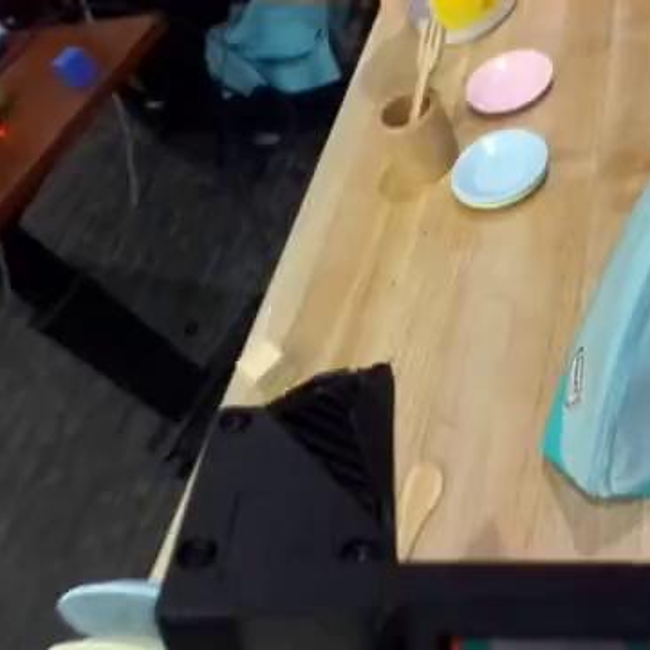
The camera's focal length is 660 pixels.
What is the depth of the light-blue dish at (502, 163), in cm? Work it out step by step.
Physical size ≈ 7.6 cm
Opposite edges: (454, 168), (546, 168)
Size in pixels = 546 - 454 = 92 px
Distance = focal length × physical size / size in pixels = 660 × 7.6 / 92 = 54.5 cm
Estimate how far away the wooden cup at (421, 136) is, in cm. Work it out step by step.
Physical size ≈ 5.3 cm
Opposite edges: (389, 147), (450, 128)
Size in pixels = √((450 - 389)² + (147 - 128)²) = 64 px
Distance = focal length × physical size / size in pixels = 660 × 5.3 / 64 = 54.7 cm
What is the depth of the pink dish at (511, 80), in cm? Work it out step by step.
Physical size ≈ 7.8 cm
Opposite edges: (468, 102), (549, 62)
Size in pixels = √((549 - 468)² + (102 - 62)²) = 90 px
Distance = focal length × physical size / size in pixels = 660 × 7.8 / 90 = 57.2 cm
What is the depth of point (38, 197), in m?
2.698
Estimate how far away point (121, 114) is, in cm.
265.9
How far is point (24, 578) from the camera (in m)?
1.640
